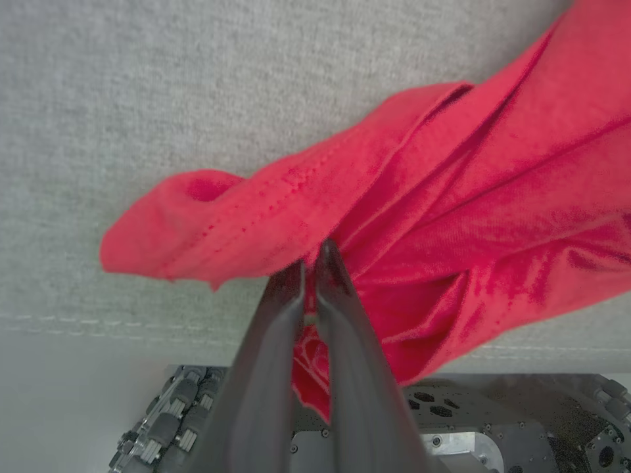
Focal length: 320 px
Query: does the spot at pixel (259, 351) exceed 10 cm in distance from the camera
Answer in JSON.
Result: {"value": false}
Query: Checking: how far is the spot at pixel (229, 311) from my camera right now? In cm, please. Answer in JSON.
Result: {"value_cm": 10.8}
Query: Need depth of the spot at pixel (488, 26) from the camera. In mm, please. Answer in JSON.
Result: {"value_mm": 93}
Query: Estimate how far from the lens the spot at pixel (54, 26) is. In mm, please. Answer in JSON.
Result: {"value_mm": 74}
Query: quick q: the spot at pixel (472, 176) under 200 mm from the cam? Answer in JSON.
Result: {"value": true}
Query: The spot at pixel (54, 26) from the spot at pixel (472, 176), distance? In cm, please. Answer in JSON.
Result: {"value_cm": 12.4}
